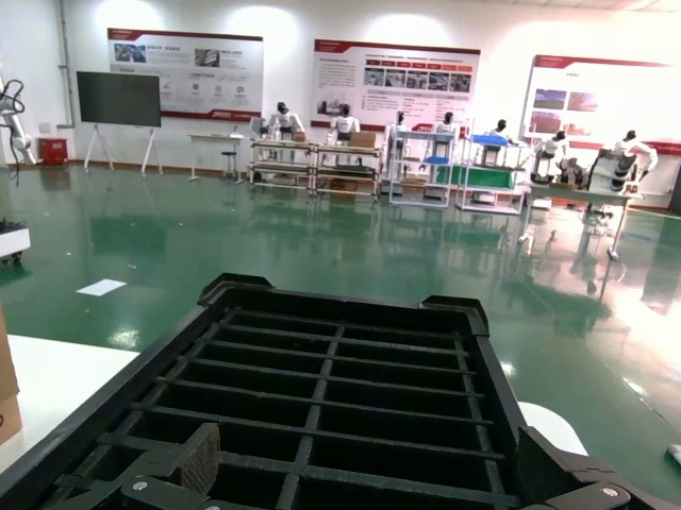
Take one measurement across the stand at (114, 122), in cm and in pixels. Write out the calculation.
Real size ≈ 127.4 cm
Opposite edges: (81, 122), (161, 122)
Size in the image = 161 − 81 = 80 px
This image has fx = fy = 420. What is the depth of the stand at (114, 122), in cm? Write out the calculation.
Distance from the camera = focal length × real size ÷ size in the image = 420 × 127.4 ÷ 80 = 668.9 cm
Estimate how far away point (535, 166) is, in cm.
557.8
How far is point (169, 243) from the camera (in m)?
3.629
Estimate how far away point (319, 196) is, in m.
6.030
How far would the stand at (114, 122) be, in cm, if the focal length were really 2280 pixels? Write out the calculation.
Distance from the camera = focal length × real size ÷ size in the image = 2280 × 127.4 ÷ 80 = 3630.9 cm
